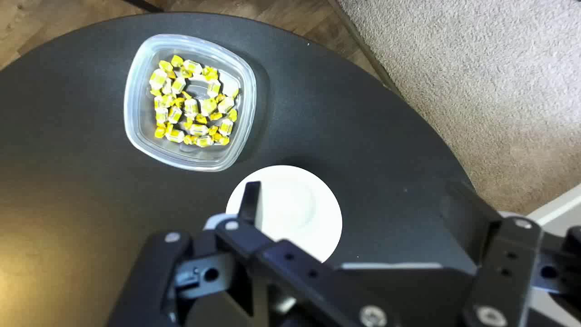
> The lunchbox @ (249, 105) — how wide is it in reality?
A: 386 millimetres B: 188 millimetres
B
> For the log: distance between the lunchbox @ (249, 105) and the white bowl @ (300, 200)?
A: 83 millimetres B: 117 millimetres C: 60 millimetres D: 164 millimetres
D
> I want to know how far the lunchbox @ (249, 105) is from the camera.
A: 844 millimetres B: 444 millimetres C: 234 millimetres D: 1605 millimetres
B
